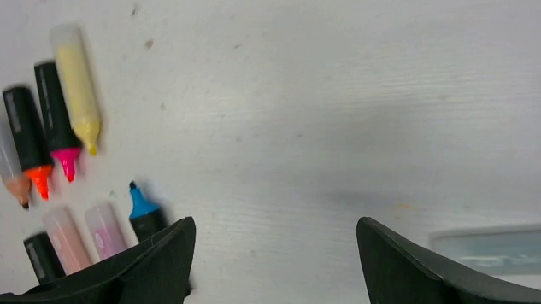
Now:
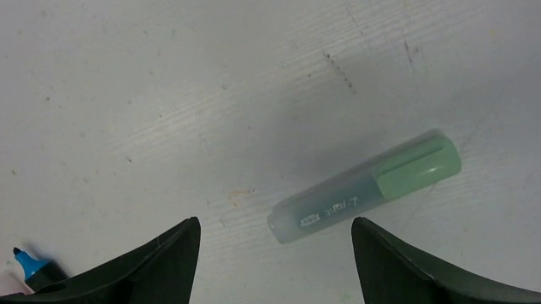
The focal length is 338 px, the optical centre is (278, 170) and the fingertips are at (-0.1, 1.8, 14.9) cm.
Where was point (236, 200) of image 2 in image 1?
[401, 213]
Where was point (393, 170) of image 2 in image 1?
out of view
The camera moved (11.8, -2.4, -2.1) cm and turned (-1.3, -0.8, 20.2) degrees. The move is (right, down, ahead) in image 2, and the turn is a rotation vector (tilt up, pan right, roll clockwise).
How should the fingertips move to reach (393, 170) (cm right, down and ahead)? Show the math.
Same point in image 1: out of view, so can't triangulate
Depth by eye ~ 18.7 cm
Right of the camera = (x - centre x) * depth / focal length = (393 - 278) * 18.7 / 338 = 6.4 cm
Down from the camera = (y - centre y) * depth / focal length = (170 - 170) * 18.7 / 338 = 0.0 cm
Offset = (right, down, depth) - fingertips = (6.4, 0.0, 18.7) - (-0.1, 1.8, 14.9) = (6.5, -1.8, 3.8) cm
Would the fingertips close on that exact spot? no
